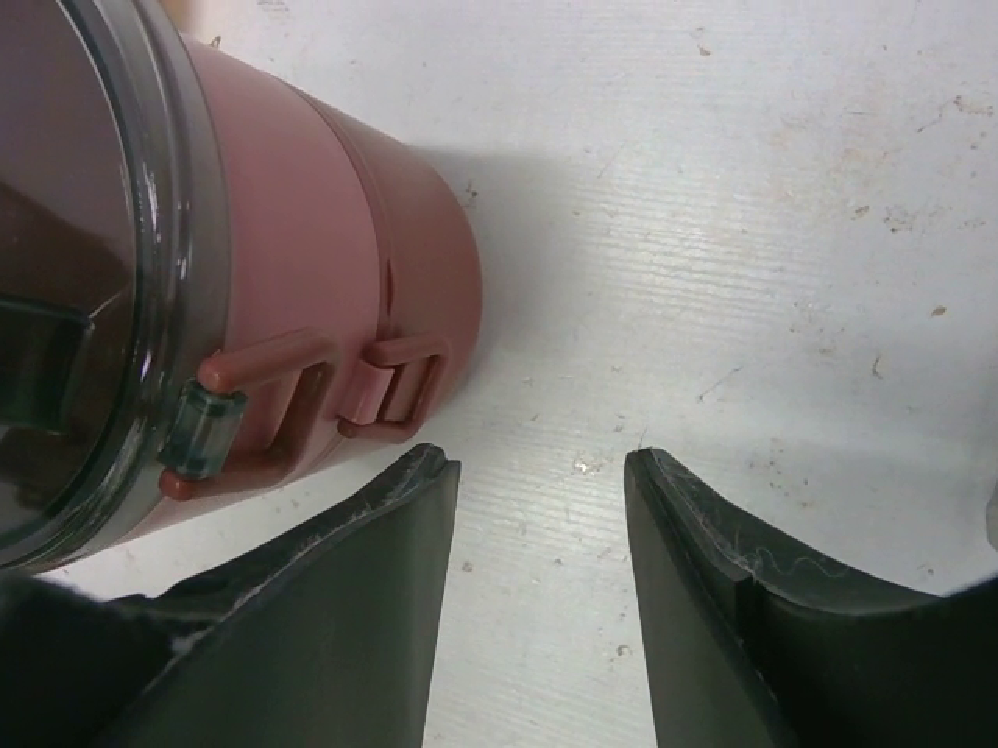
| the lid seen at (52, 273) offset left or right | 0.086 meters to the left |
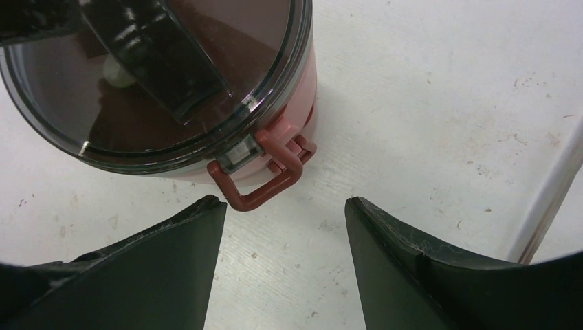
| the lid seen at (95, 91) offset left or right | 0.085 meters to the left |
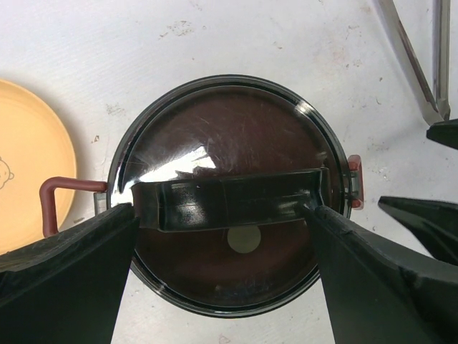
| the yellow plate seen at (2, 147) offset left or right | 0.247 meters to the left |
